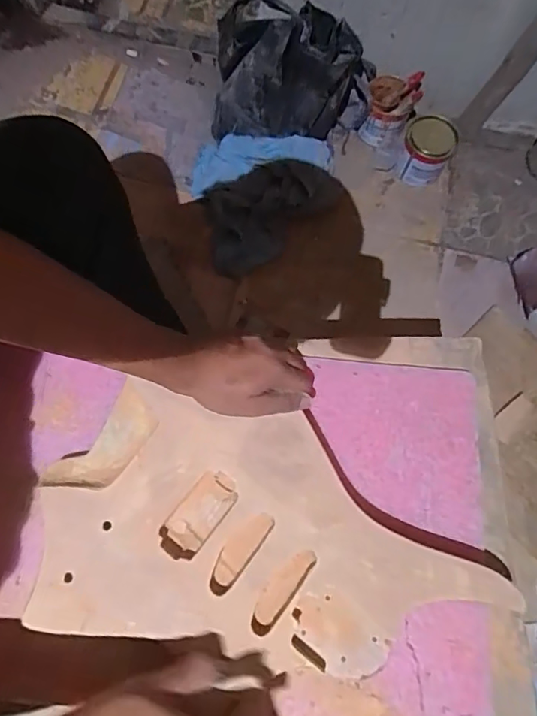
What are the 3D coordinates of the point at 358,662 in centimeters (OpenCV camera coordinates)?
(7.8, 26.4, 47.5)

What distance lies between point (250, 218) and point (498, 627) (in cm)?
79.0

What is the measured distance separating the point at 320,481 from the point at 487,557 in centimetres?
18.7

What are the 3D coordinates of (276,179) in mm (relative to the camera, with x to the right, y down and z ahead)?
(14, -360, 993)

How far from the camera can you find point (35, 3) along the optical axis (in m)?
1.058

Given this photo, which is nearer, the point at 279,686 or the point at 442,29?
the point at 279,686

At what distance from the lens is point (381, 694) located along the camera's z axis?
0.493 metres

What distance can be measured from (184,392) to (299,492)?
0.142m

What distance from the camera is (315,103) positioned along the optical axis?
1005mm

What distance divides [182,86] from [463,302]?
0.827 meters

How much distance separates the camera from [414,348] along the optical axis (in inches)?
23.14

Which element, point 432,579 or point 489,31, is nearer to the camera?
point 432,579

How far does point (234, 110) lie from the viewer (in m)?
1.022

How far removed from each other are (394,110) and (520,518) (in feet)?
2.709

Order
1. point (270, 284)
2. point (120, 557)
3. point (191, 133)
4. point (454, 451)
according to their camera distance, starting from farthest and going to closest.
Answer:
1. point (191, 133)
2. point (270, 284)
3. point (454, 451)
4. point (120, 557)

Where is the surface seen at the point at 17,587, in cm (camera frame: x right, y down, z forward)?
(-23.6, 21.2, 49.0)

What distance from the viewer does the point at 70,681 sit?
0.479m

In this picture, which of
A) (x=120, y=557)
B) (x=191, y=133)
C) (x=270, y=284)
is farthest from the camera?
(x=191, y=133)

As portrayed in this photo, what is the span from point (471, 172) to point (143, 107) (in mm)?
765

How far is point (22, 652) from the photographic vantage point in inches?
19.33

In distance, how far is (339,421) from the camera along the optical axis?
0.550 meters

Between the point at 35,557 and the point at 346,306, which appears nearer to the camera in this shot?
the point at 35,557

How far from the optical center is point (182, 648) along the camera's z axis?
452 mm
